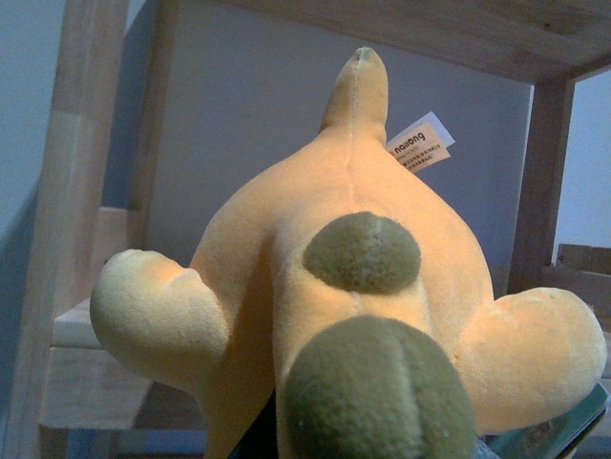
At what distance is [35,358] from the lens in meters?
0.235

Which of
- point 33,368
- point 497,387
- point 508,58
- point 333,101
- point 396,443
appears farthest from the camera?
point 508,58

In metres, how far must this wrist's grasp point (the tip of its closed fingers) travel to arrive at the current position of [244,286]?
0.032

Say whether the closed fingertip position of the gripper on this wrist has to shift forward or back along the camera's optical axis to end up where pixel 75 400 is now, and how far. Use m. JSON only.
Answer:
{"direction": "forward", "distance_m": 0.137}

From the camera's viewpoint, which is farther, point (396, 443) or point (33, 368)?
point (33, 368)

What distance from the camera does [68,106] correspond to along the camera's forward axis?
0.241 metres

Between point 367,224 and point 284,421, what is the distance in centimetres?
3.5

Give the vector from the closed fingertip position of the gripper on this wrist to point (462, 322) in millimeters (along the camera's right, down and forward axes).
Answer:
(40, 5, 15)

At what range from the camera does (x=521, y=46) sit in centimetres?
53.7

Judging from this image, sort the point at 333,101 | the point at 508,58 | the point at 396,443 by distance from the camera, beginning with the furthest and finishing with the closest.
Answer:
the point at 508,58, the point at 333,101, the point at 396,443

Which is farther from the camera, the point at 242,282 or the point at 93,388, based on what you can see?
the point at 93,388

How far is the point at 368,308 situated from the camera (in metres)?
0.065

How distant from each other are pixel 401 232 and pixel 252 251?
0.062m

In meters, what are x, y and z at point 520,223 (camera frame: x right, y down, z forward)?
(0.378, -0.018, 0.663)

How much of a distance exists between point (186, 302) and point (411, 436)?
8.5cm

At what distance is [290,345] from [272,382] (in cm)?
5.2

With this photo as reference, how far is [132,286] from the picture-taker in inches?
4.70

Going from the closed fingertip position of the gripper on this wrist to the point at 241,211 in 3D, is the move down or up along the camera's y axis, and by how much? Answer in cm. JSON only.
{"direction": "up", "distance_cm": 3.0}

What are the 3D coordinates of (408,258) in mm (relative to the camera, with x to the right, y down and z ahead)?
(18, 4, 67)

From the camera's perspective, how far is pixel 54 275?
237mm

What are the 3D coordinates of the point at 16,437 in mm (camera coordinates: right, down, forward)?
(-179, 126, 234)

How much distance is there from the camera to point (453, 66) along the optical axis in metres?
0.607

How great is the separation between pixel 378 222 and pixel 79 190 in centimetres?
25.0

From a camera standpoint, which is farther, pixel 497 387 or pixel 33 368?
pixel 33 368

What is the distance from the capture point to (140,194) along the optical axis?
1.645 feet

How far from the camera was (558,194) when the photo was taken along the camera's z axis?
0.624m
